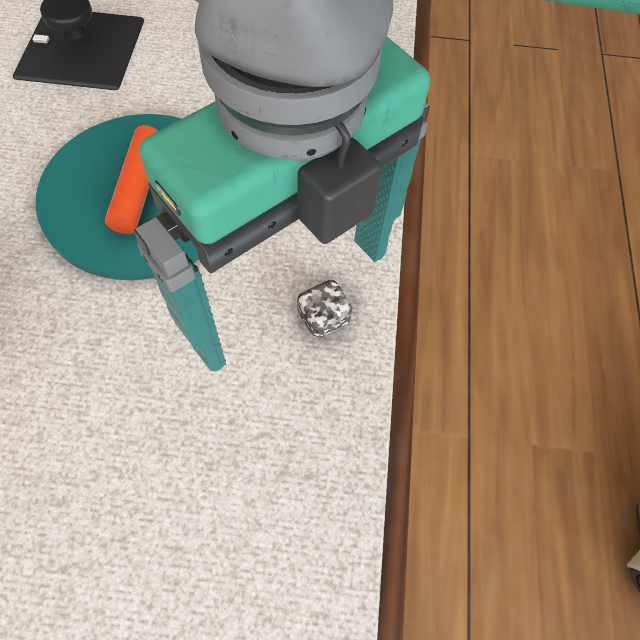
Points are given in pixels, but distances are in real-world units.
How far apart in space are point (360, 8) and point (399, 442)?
1.082 ft

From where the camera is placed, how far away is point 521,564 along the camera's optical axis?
1.112 meters

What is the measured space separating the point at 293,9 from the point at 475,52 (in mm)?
1759

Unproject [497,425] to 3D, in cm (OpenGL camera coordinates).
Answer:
(36.8, -21.9, -123.1)

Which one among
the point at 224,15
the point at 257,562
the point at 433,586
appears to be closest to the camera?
the point at 224,15

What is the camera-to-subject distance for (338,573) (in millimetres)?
406

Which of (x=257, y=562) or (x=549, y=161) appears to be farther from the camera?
(x=549, y=161)

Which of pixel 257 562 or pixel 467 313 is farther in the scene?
pixel 467 313

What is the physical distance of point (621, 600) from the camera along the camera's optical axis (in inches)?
42.91

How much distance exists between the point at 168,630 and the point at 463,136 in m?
1.464

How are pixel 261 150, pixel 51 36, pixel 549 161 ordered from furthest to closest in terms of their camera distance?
pixel 549 161, pixel 51 36, pixel 261 150

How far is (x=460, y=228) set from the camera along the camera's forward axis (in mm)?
1451

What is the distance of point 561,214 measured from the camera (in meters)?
1.479

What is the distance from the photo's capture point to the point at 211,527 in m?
0.416

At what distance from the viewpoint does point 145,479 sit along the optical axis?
0.430 metres

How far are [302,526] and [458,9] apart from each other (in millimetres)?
1827

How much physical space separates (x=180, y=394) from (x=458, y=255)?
42.24 inches

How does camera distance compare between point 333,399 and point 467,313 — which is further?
point 467,313

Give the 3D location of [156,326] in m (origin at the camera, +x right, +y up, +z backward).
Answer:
(-0.133, -0.005, -0.484)

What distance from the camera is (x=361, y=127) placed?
10.21 inches

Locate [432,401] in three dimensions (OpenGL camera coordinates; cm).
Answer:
(23.7, -17.1, -125.0)

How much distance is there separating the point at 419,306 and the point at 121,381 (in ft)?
3.181

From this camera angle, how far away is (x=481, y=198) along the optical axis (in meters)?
1.494
